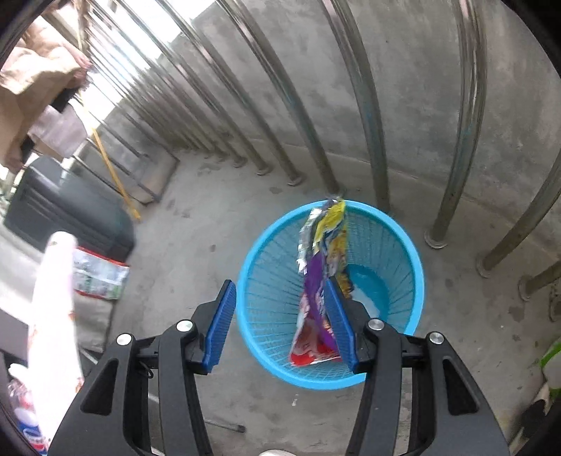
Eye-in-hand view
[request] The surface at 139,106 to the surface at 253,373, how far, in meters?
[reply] They're about 1.627m apart.
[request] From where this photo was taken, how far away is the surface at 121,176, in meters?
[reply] Approximately 1.258m.
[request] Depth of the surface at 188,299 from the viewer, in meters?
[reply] 0.670m from the camera.
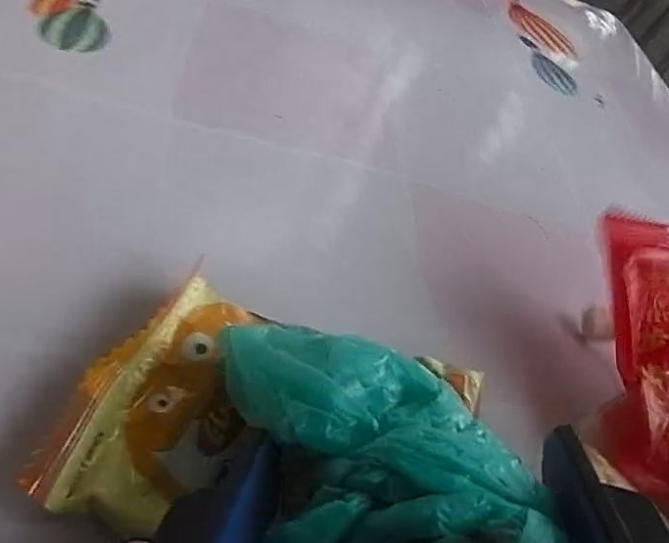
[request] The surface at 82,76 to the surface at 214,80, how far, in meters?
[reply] They're about 0.053m apart.
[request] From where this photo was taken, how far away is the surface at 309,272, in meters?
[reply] Approximately 0.192m.
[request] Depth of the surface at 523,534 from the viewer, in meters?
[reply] 0.087m from the camera.
